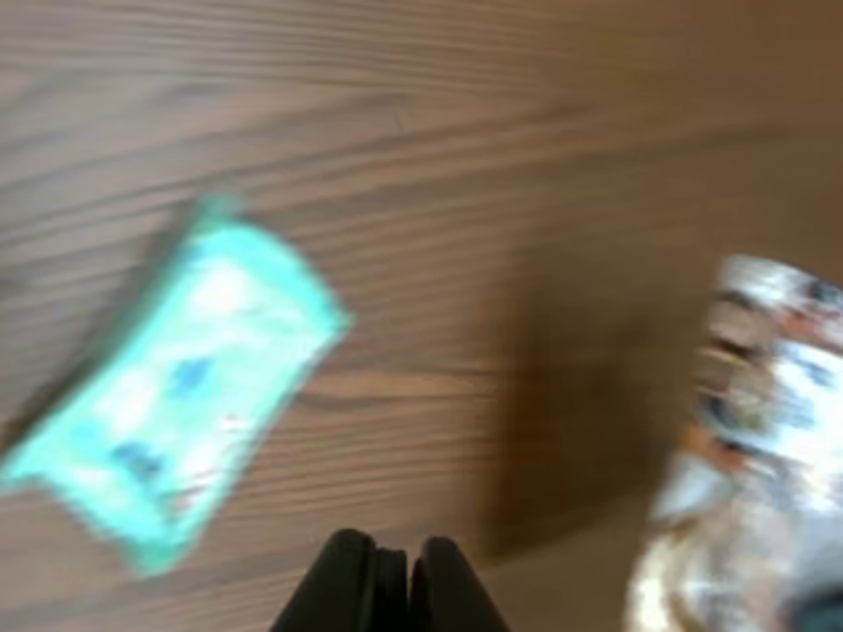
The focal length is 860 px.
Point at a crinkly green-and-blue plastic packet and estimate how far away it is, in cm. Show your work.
Pixel: (141, 450)
Endpoints: (84, 520), (291, 253)
Span in the image = sqrt((291 - 84)**2 + (520 - 253)**2) = 338 px
Real span ~ 12.3 cm
Distance from the camera = focal length * real span / span in the image = 860 * 12.3 / 338 = 31.3 cm
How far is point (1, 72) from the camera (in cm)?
29.5
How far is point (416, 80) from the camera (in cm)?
37.6
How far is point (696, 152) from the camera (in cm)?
46.4
